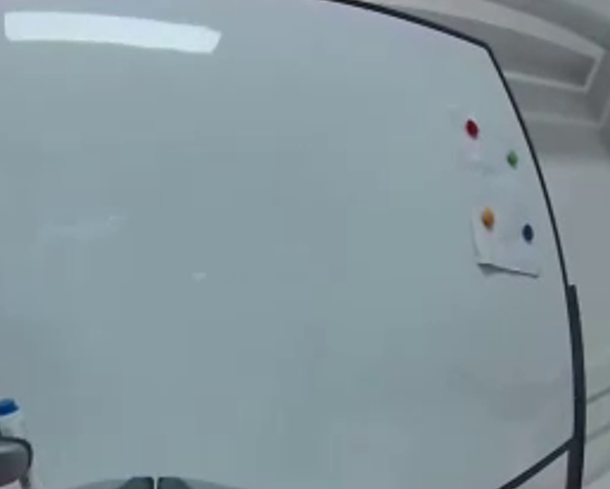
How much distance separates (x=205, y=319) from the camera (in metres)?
0.38

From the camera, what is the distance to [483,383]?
1.883ft

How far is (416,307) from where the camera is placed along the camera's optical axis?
1.753 feet

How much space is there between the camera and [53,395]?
0.28 m

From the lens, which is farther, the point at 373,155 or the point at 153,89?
the point at 373,155

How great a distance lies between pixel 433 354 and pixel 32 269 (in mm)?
542

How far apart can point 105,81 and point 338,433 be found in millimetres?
534

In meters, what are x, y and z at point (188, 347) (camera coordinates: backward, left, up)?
(-0.362, 0.121, -0.111)

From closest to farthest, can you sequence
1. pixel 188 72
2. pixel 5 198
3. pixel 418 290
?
pixel 5 198 → pixel 188 72 → pixel 418 290

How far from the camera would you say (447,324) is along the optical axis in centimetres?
55.9

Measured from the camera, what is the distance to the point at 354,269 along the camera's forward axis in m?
0.50

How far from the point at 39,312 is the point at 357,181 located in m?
0.45

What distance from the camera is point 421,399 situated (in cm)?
50.2

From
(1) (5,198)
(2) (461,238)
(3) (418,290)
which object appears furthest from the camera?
(2) (461,238)

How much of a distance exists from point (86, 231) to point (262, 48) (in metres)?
0.38

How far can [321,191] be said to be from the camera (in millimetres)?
504

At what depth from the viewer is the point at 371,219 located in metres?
0.53

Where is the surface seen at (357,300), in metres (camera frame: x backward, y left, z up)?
(-0.486, -0.069, -0.071)

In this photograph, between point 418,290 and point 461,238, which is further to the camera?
point 461,238

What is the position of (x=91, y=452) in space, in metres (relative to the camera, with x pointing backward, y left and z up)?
(-0.279, 0.206, -0.214)

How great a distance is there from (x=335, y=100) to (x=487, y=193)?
1.081 ft

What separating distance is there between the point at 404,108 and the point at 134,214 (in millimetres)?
489

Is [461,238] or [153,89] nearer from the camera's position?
[153,89]
